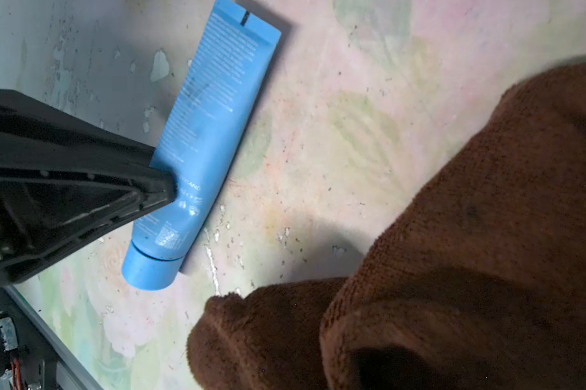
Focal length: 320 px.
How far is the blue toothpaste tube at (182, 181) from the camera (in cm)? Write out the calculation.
Actual size ≈ 15.1 cm
Edge pixels: (140, 288), (250, 14)
Apparent size = √((250 − 140)² + (288 − 14)²) = 295 px
Depth = focal length × actual size ÷ apparent size = 320 × 15.1 ÷ 295 = 16.4 cm
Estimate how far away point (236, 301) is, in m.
0.107
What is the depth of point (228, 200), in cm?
17.7
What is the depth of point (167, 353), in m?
0.217
